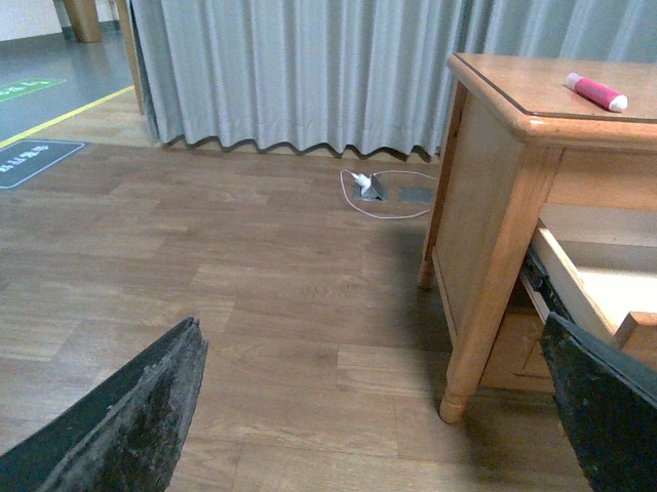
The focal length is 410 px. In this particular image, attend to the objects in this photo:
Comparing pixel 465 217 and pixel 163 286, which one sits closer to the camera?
pixel 465 217

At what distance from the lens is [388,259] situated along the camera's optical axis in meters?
1.10

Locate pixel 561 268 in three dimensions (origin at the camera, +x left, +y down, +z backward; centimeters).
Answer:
(-23.5, 1.6, -41.0)

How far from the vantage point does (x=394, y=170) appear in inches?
63.65

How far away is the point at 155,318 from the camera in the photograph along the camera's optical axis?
0.88m

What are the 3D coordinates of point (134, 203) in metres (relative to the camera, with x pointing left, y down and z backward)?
(0.617, -0.155, -1.303)

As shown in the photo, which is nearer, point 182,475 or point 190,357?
point 190,357

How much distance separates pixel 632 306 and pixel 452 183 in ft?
1.20

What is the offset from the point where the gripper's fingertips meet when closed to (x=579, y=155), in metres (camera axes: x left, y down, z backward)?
(-0.237, -0.114, -0.297)

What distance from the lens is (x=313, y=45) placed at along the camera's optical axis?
1.51 m

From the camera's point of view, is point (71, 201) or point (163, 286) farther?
point (71, 201)

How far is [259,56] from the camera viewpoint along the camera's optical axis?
1.52 m

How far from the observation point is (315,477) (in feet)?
1.99

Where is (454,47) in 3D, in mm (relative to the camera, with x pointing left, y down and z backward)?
(-462, -748, -1487)

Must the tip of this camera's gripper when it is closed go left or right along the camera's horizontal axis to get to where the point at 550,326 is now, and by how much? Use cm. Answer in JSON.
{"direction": "right", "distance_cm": 4.2}

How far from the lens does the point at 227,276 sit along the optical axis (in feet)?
3.32

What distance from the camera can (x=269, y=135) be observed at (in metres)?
1.69

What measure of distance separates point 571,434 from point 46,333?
38.91 inches

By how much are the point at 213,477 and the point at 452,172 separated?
2.118 feet

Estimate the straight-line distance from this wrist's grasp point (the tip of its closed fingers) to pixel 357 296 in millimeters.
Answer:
873

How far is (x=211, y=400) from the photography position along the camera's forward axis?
715mm

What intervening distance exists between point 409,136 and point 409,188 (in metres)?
0.31

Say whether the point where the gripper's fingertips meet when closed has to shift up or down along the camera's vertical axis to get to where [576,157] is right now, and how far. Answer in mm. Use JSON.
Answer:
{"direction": "up", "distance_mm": 112}

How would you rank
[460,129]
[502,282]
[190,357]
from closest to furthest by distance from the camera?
[190,357]
[502,282]
[460,129]

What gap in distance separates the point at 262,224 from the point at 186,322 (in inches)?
45.01

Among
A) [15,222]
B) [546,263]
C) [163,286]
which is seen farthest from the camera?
[15,222]

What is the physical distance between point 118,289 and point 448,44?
4.469ft
